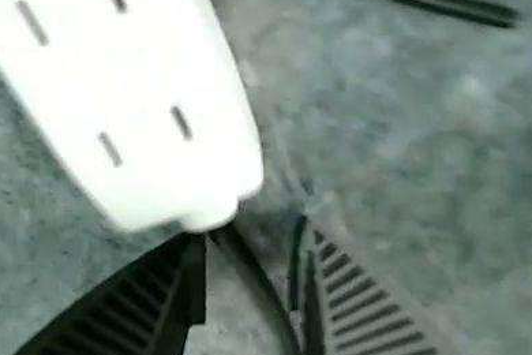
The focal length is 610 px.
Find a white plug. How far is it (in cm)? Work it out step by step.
Position in the image: (86, 6)
Edge pixels: (30, 116), (221, 32)
Size in pixels = √((221 - 30)² + (116 - 32)²) = 209 px
Physical size ≈ 3.2 cm
Depth = focal length · physical size / size in pixels = 610 · 3.2 / 209 = 9.3 cm
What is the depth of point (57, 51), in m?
0.09
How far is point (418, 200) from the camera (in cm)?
12.3
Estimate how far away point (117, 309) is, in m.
0.10
